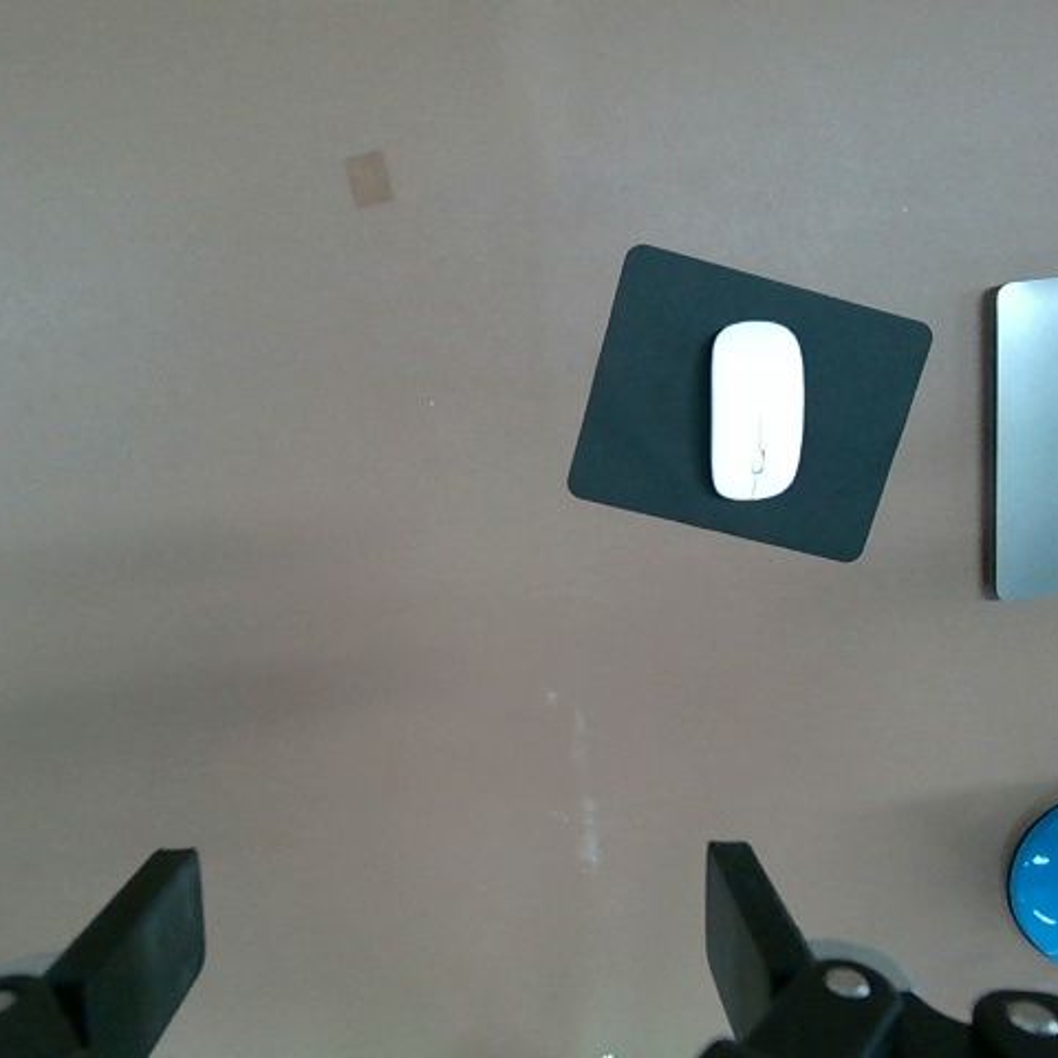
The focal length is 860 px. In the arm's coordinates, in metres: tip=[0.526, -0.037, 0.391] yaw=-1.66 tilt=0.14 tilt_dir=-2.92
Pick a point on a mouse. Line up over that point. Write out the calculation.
Mouse: at (757, 358)
Going straight down, the gripper lands at: (467, 496)
Gap right in the image ~ 0.185 m
Gap up in the image ~ 0.084 m
Image right, in the arm's axes = (cos(yaw), sin(yaw)) = (cos(-1.66), sin(-1.66)) = (-0.089, -0.996)
Image up, in the arm's axes = (-sin(yaw), cos(yaw)) = (0.996, -0.089)
Move = gap right * image right + gap up * image up = 0.185 * (-0.089, -0.996) + 0.084 * (0.996, -0.089) = (0.067, -0.192) m
Goal = tip + move = (0.526, -0.037) + (0.067, -0.192) = (0.593, -0.229) m
Length of the move = sqrt(0.067**2 + (-0.192)**2) = 0.203 m
Lined up before the move (within 0.02 m)? 0.203 >= 0.02, so no
